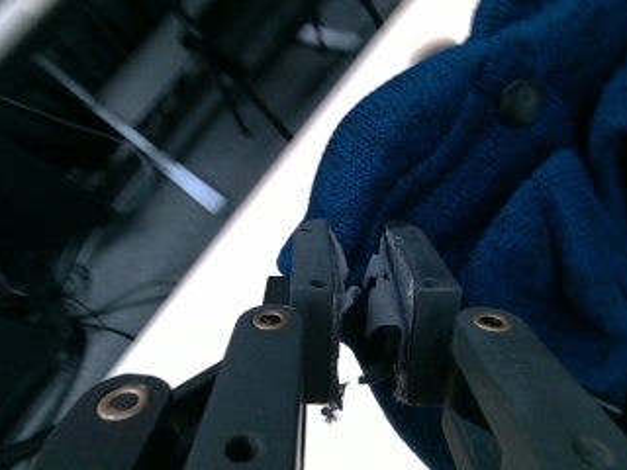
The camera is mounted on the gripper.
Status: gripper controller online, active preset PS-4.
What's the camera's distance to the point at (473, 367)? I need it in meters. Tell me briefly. About 0.06 m from the camera.
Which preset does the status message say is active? PS-4
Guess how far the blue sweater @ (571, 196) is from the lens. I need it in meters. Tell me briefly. Depth: 0.10 m.
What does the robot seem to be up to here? It seems to be handling or getting ready to grasp a piece of clothing.
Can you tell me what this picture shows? A dark two-jawed gripper with worn, peeling pads is at the edge of a blue knitted garment lying on a white surface, with a dark, cluttered floor area beyond.
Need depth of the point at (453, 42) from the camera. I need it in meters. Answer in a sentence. It's about 0.41 m away.
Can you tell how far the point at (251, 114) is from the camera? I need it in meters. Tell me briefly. About 1.69 m.
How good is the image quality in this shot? The white surface is overexposed, and the dim background is blurry.
